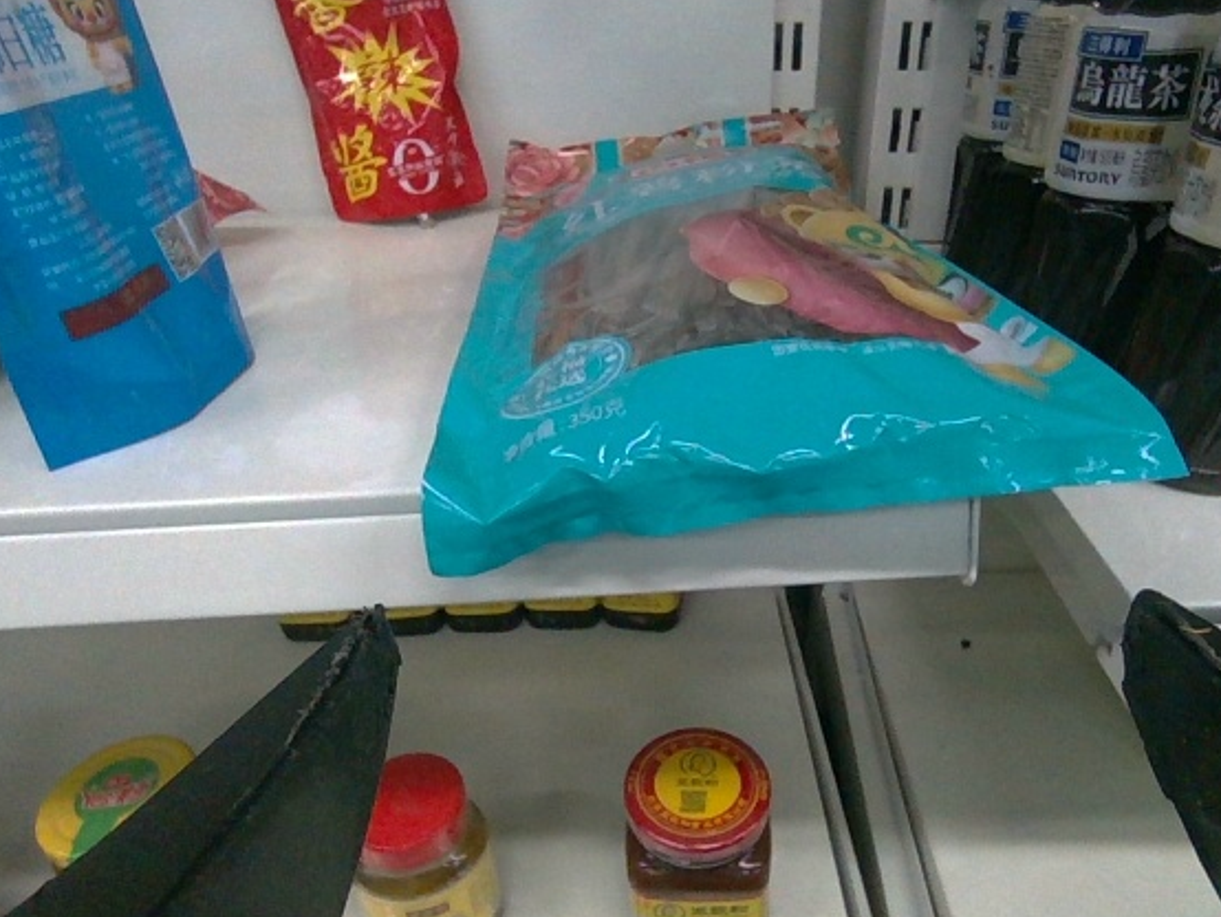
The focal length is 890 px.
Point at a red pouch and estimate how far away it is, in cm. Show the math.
Pixel: (380, 78)
Endpoints: (301, 82), (457, 36)
Apparent span = sqrt((457 - 301)^2 + (82 - 36)^2) = 163 px
Actual span: about 9.3 cm
Depth = focal length * actual span / apparent span = 890 * 9.3 / 163 = 50.8 cm
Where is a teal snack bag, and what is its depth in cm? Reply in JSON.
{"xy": [765, 342], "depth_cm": 26.2}
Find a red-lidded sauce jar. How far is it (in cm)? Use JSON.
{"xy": [699, 838], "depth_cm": 39.9}
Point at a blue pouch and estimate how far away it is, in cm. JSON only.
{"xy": [82, 188], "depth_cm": 27.6}
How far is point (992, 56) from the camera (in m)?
0.485
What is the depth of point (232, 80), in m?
0.511
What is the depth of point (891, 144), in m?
0.565
